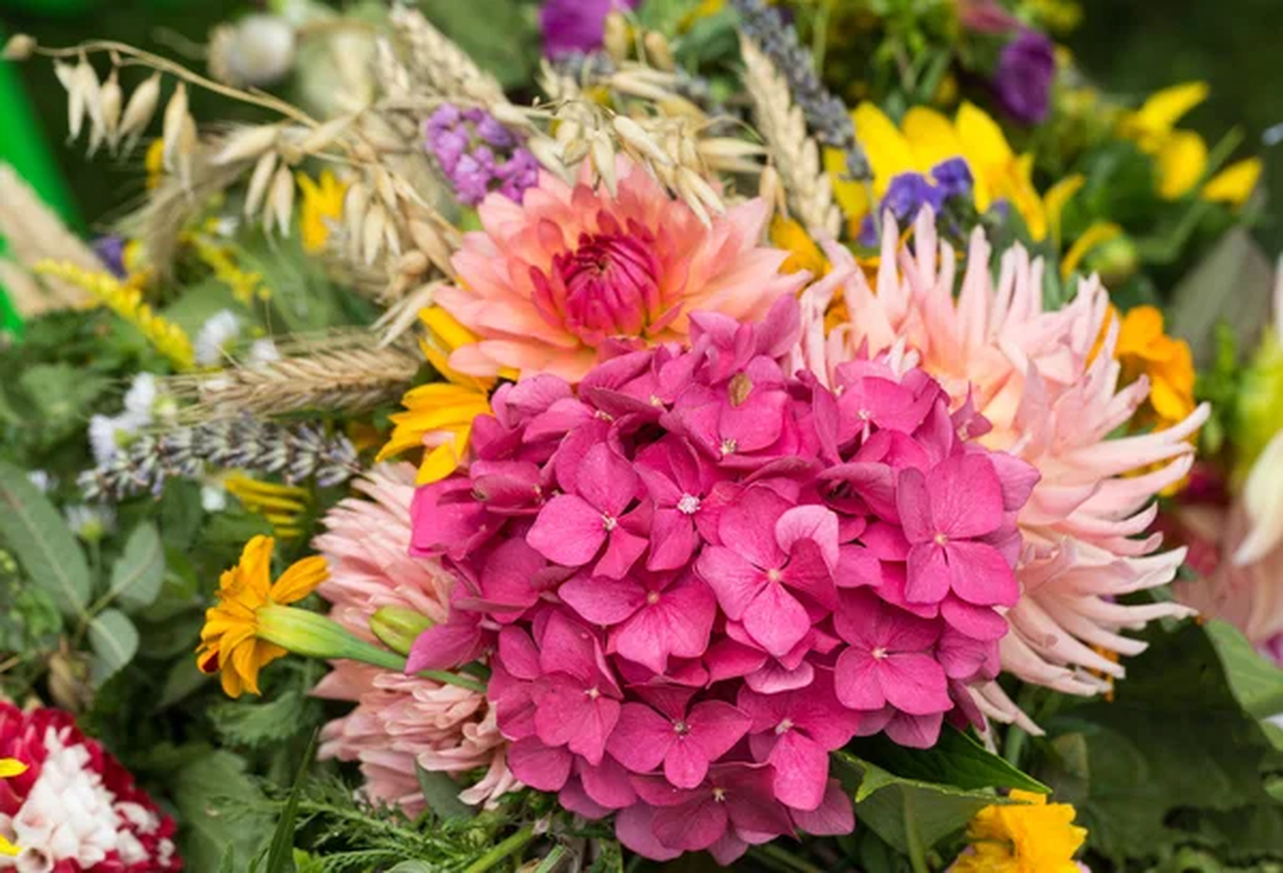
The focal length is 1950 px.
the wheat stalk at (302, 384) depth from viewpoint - 491 millimeters
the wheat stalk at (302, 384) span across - 14 millimeters
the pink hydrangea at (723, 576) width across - 134 millimeters
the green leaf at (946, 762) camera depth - 441 millimeters
